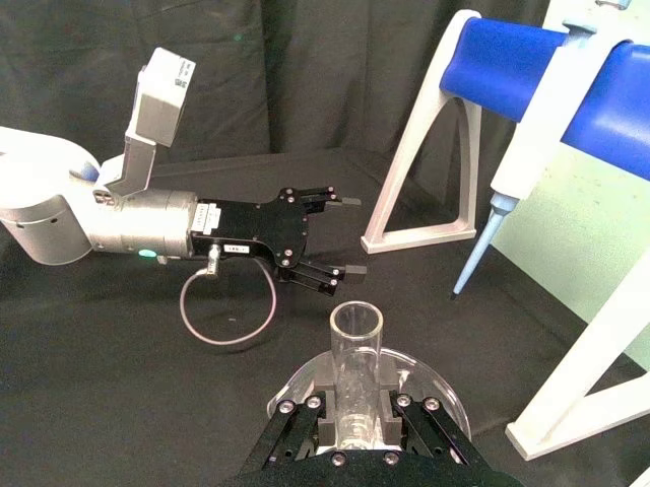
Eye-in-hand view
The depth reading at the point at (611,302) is twenty-five centimetres.
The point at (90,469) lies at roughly twenty-eight centimetres from the camera.
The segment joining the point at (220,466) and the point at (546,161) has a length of thirty-two centimetres.
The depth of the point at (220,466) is twenty-nine centimetres.
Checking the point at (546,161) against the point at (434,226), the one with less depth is the point at (546,161).
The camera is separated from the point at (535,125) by twenty-seven centimetres.
